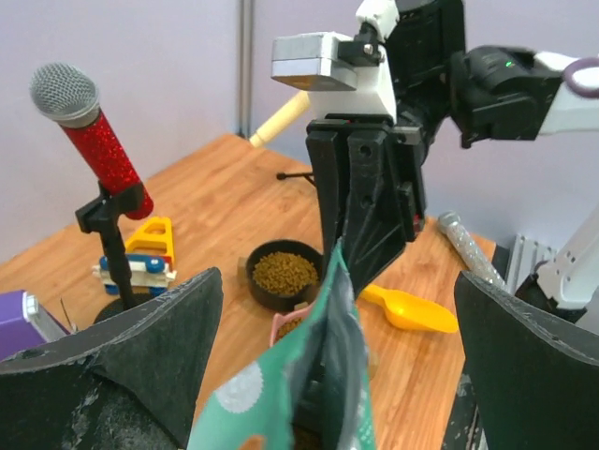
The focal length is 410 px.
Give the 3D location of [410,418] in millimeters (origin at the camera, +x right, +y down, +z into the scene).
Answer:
(152, 265, 537)

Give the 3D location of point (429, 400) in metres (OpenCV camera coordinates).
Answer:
(0.185, 0.251, 0.557)

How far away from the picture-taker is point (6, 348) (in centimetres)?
39.2

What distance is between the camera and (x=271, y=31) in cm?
91.6

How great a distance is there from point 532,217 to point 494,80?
2.160ft

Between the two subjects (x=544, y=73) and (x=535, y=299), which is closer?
(x=544, y=73)

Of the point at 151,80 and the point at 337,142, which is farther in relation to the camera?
the point at 151,80

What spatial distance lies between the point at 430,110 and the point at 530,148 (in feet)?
1.862

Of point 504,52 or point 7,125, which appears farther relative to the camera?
point 7,125

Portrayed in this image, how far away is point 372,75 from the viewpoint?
23.8cm

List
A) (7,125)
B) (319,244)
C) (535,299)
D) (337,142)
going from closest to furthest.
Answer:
(337,142) → (535,299) → (7,125) → (319,244)

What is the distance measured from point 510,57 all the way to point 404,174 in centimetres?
14.3

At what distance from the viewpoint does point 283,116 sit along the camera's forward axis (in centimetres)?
72.6

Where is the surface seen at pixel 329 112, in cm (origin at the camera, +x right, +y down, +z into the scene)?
(2.1, -7.5, 27.2)

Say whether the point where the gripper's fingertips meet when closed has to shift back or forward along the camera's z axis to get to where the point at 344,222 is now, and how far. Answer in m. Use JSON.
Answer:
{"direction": "forward", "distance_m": 0.121}

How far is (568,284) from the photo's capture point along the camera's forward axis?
1.647ft

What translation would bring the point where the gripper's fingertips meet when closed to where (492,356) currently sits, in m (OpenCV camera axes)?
(0.039, 0.017, -0.042)

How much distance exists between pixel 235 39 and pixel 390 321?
716 millimetres

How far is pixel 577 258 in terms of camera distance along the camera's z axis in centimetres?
48.9

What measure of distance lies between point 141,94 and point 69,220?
0.861 feet

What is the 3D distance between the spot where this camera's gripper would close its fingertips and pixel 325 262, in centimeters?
12.6

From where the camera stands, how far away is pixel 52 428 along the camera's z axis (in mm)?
65

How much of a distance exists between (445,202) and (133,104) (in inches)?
26.62

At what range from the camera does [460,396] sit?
1.906ft

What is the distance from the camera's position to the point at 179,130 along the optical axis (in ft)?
2.979

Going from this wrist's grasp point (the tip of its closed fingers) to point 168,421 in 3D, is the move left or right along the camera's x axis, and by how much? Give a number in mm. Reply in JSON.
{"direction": "left", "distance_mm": 47}

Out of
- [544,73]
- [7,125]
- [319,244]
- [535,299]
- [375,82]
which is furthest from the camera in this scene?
[319,244]
